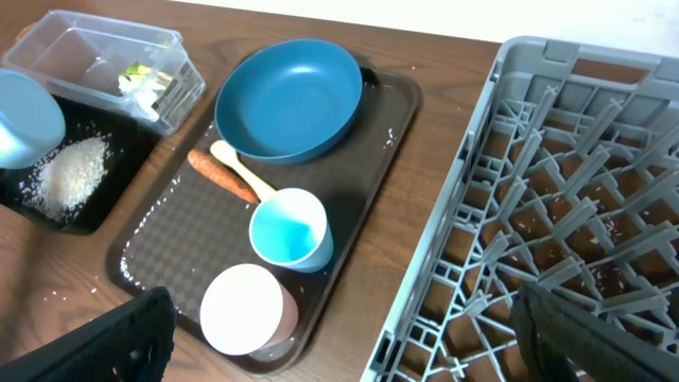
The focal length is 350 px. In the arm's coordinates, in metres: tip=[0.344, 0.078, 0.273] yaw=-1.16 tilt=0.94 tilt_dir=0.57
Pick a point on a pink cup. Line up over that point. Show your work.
Pink cup: pixel (248, 307)
Going straight down, the gripper lands at: (392, 354)
Error right in the picture: about -0.123 m
Error up in the picture: about 0.039 m
Picture right, in the arm's axes = (cos(yaw), sin(yaw)) = (cos(-1.16), sin(-1.16)) = (0.399, -0.917)
Picture up, in the arm's axes = (-sin(yaw), cos(yaw)) = (0.917, 0.399)
Move = error right * picture right + error up * picture up = -0.123 * (0.399, -0.917) + 0.039 * (0.917, 0.399) = (-0.013, 0.128) m
Target = tip + move = (0.344, 0.078) + (-0.013, 0.128) = (0.331, 0.206) m
Distance to move = sqrt((-0.013)^2 + 0.128^2) = 0.129 m
Lined up already (within 0.02 m)? 0.129 >= 0.02, so no
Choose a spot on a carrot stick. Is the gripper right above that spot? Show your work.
Carrot stick: pixel (204, 163)
Going straight down, the gripper lands at: (392, 354)
Error right in the picture: about -0.235 m
Error up in the picture: about 0.233 m
Picture right, in the arm's axes = (cos(yaw), sin(yaw)) = (cos(-1.16), sin(-1.16)) = (0.399, -0.917)
Picture up, in the arm's axes = (-sin(yaw), cos(yaw)) = (0.917, 0.399)
Move = error right * picture right + error up * picture up = -0.235 * (0.399, -0.917) + 0.233 * (0.917, 0.399) = (0.120, 0.308) m
Target = tip + move = (0.344, 0.078) + (0.120, 0.308) = (0.464, 0.386) m
Distance to move = sqrt(0.120^2 + 0.308^2) = 0.331 m
Lined up (within 0.02 m)? 0.331 >= 0.02, so no
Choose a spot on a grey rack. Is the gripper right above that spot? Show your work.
Grey rack: pixel (555, 211)
Going straight down, the gripper lands at: (392, 354)
Error right in the picture: about 0.173 m
Error up in the picture: about 0.135 m
Picture right, in the arm's axes = (cos(yaw), sin(yaw)) = (cos(-1.16), sin(-1.16)) = (0.399, -0.917)
Picture up, in the arm's axes = (-sin(yaw), cos(yaw)) = (0.917, 0.399)
Move = error right * picture right + error up * picture up = 0.173 * (0.399, -0.917) + 0.135 * (0.917, 0.399) = (0.193, -0.105) m
Target = tip + move = (0.344, 0.078) + (0.193, -0.105) = (0.537, -0.027) m
Distance to move = sqrt(0.193^2 + (-0.105)^2) = 0.220 m
Lined up (within 0.02 m)? 0.220 >= 0.02, so no
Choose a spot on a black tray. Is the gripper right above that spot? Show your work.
Black tray: pixel (173, 253)
Going straight down, the gripper lands at: (392, 354)
Error right in the picture: about -0.275 m
Error up in the picture: about 0.123 m
Picture right, in the arm's axes = (cos(yaw), sin(yaw)) = (cos(-1.16), sin(-1.16)) = (0.399, -0.917)
Picture up, in the arm's axes = (-sin(yaw), cos(yaw)) = (0.917, 0.399)
Move = error right * picture right + error up * picture up = -0.275 * (0.399, -0.917) + 0.123 * (0.917, 0.399) = (0.003, 0.301) m
Target = tip + move = (0.344, 0.078) + (0.003, 0.301) = (0.347, 0.379) m
Distance to move = sqrt(0.003^2 + 0.301^2) = 0.301 m
Lined up (within 0.02 m)? 0.301 >= 0.02, so no
